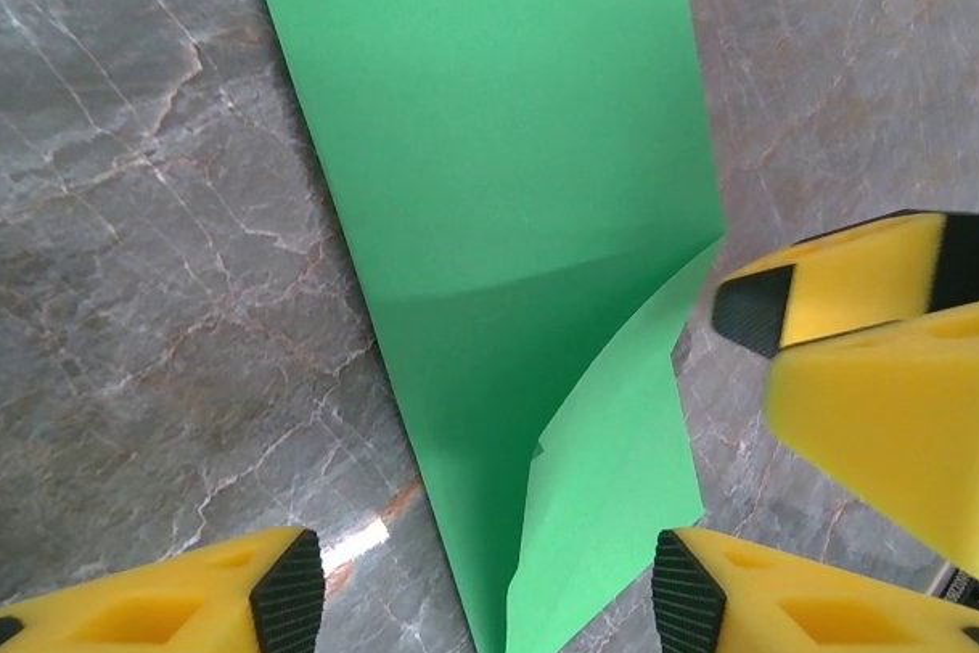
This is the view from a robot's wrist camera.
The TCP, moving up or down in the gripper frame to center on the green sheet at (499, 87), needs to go 6 centimetres up.
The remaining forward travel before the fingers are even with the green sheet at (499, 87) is 9 centimetres.
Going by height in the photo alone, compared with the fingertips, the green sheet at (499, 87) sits higher.
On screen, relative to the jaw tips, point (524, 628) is lower.
